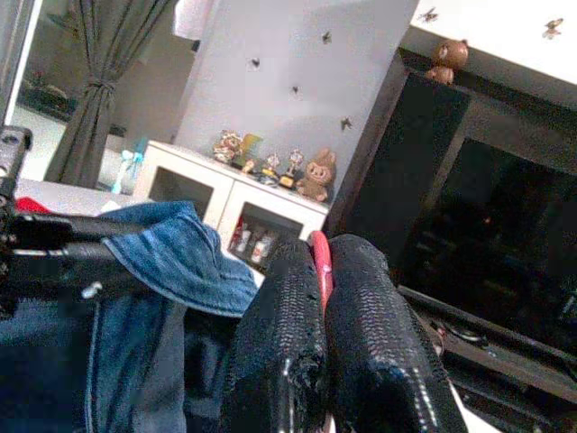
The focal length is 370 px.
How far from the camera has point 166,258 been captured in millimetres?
183

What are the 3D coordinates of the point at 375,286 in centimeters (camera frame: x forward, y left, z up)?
(6.8, -1.6, -1.4)

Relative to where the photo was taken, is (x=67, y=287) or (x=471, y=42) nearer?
(x=67, y=287)

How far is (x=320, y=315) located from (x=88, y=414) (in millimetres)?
184

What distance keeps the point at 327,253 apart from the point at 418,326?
0.090 ft

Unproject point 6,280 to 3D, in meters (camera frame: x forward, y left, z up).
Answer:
(0.154, 0.120, -0.029)

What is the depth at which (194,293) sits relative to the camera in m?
0.195

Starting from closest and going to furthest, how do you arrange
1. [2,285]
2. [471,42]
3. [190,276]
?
[2,285] → [190,276] → [471,42]

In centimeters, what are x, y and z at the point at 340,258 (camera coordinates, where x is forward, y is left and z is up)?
(8.1, -1.1, -1.0)

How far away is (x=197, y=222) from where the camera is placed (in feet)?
0.649

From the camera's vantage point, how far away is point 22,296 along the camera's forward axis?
162mm

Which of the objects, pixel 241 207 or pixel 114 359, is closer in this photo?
pixel 114 359

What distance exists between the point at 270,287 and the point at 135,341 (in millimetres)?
159

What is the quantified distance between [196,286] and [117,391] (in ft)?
0.230

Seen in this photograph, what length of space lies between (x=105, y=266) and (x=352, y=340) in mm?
149

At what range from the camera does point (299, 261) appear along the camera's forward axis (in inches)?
3.07

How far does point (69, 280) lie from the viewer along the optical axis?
165 mm

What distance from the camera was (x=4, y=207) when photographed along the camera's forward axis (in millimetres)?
156

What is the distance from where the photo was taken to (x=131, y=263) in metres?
0.174

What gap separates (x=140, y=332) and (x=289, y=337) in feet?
0.550

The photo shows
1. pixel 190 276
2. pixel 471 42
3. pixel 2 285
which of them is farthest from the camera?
pixel 471 42

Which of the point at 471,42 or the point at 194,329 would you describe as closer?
the point at 194,329

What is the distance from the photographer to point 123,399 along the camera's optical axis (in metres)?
0.193
